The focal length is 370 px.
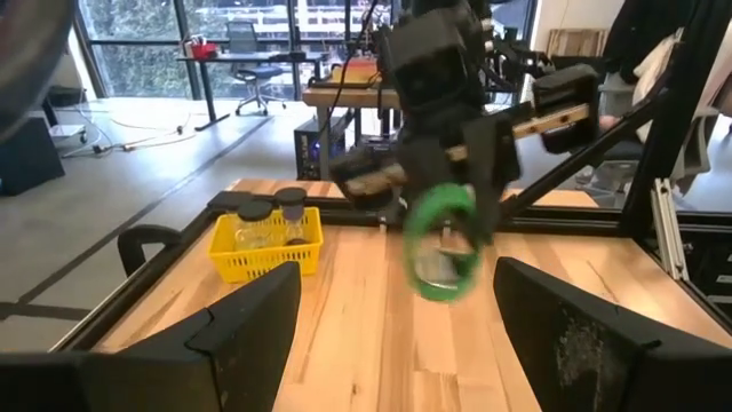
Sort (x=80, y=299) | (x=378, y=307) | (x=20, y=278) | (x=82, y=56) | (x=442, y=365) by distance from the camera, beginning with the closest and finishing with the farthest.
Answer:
(x=442, y=365) → (x=378, y=307) → (x=80, y=299) → (x=20, y=278) → (x=82, y=56)

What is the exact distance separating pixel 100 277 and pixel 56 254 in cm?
44.7

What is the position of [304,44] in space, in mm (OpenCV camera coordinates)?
(-700, -1819, 4061)

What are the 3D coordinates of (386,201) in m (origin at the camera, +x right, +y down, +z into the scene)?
(0.014, -0.006, 0.297)

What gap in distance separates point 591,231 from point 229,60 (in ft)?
14.22

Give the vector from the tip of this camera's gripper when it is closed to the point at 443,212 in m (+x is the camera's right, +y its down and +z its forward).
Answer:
(0.034, -0.017, 0.109)

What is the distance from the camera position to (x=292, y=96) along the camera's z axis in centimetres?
465.3

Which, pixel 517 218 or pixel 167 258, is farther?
pixel 517 218

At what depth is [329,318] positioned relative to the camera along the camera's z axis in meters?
0.45

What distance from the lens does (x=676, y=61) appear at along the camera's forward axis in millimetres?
493

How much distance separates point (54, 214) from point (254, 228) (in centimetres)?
289.1

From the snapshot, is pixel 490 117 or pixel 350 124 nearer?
pixel 490 117

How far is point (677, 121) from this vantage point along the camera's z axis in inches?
20.49

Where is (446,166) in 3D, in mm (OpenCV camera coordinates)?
(50, -28, 238)

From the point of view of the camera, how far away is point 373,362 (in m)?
0.39

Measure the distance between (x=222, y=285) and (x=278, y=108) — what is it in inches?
180.58

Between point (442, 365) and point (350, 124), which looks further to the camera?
point (350, 124)

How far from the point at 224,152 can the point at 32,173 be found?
147.4cm

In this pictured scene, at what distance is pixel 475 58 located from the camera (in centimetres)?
24.1

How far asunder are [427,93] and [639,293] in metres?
0.44

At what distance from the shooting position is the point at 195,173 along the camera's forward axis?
317.2 centimetres

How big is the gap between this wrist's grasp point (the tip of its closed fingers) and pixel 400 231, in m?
0.53

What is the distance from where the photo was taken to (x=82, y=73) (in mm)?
4355

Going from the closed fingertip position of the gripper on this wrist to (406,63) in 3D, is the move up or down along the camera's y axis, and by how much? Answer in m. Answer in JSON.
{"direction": "up", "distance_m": 0.108}

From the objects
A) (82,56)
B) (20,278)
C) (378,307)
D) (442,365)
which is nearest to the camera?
(442,365)

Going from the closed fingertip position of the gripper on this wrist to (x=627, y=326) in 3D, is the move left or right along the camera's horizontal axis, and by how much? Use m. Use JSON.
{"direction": "right", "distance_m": 0.036}

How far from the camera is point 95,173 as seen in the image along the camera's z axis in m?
3.21
